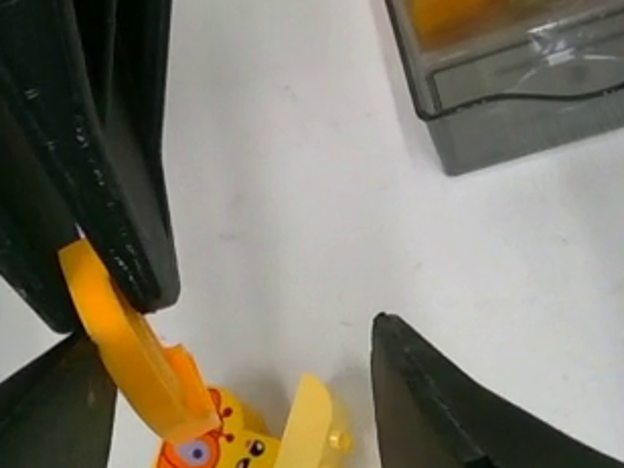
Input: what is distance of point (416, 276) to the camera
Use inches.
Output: It's about 15.6 in away.
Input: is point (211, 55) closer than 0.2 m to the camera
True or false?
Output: False
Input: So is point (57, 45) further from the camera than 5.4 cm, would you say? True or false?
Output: True
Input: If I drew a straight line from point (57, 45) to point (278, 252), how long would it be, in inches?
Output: ~12.5 in
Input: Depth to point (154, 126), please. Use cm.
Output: Looks like 14.8 cm.
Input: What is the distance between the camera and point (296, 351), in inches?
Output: Its depth is about 15.7 in.
